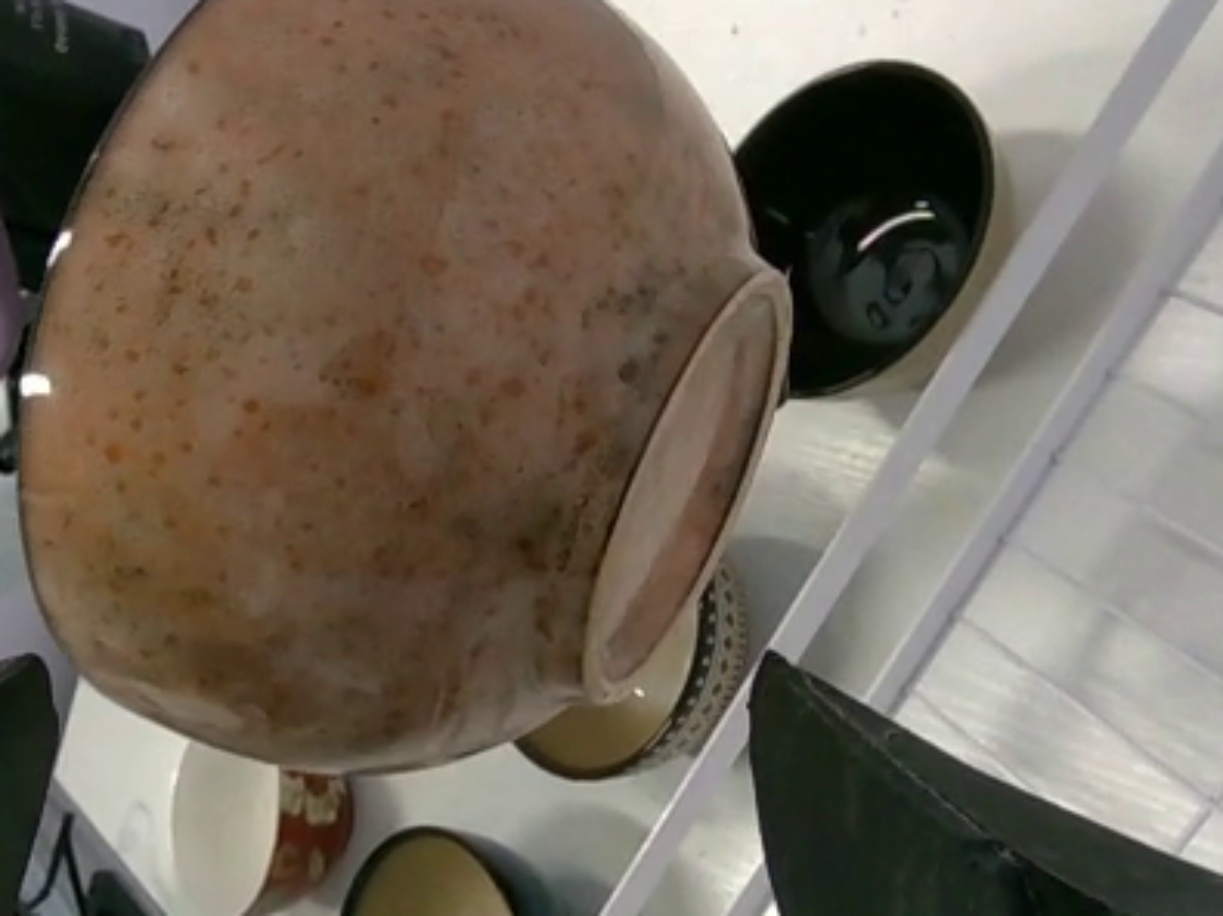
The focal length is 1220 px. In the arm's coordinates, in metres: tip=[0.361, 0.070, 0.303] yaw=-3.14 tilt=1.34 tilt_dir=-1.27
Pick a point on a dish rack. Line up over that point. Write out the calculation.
Dish rack: at (1202, 502)
Spot straight below the gripper: (395, 686)
Gap right in the image ≈ -0.001 m
Gap up in the image ≈ 0.091 m
Image right, in the arm's axes = (cos(yaw), sin(yaw)) = (cos(-3.14), sin(-3.14)) = (-1.000, -0.002)
Image up, in the arm's axes = (-sin(yaw), cos(yaw)) = (0.002, -1.000)
Move = gap right · image right + gap up · image up = -0.001 · (-1.000, -0.002) + 0.091 · (0.002, -1.000) = (0.001, -0.091) m
Goal = tip + move = (0.361, 0.070) + (0.001, -0.091) = (0.362, -0.021) m
Length of the move = √(0.001² + (-0.091)²) = 0.091 m
Already lined up (within 0.02 m)? 0.091 ≥ 0.02, so no
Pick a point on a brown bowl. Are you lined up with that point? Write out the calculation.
Brown bowl: at (410, 341)
Spot straight below the gripper: (395, 686)
Gap right in the image ≈ 0.023 m
Gap up in the image ≈ 0.033 m
Image right, in the arm's axes = (cos(yaw), sin(yaw)) = (cos(-3.14), sin(-3.14)) = (-1.000, -0.002)
Image up, in the arm's axes = (-sin(yaw), cos(yaw)) = (0.002, -1.000)
Move = gap right · image right + gap up · image up = 0.023 · (-1.000, -0.002) + 0.033 · (0.002, -1.000) = (-0.023, -0.033) m
Goal = tip + move = (0.361, 0.070) + (-0.023, -0.033) = (0.338, 0.037) m
Length of the move = √((-0.023)² + (-0.033)²) = 0.040 m
Lined up (within 0.02 m)? 0.040 ≥ 0.02, so no
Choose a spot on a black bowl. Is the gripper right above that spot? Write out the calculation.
Black bowl: at (871, 171)
Spot straight below the gripper: (395, 686)
Gap right in the image ≈ -0.073 m (as if seen from straight overhead; perspective puts the point's pixel right of the landing spot)
Gap up in the image ≈ 0.226 m
Image right, in the arm's axes = (cos(yaw), sin(yaw)) = (cos(-3.14), sin(-3.14)) = (-1.000, -0.002)
Image up, in the arm's axes = (-sin(yaw), cos(yaw)) = (0.002, -1.000)
Move = gap right · image right + gap up · image up = -0.073 · (-1.000, -0.002) + 0.226 · (0.002, -1.000) = (0.073, -0.226) m
Goal = tip + move = (0.361, 0.070) + (0.073, -0.226) = (0.434, -0.156) m
Length of the move = √(0.073² + (-0.226)²) = 0.237 m
Lined up (within 0.02 m)? 0.237 ≥ 0.02, so no
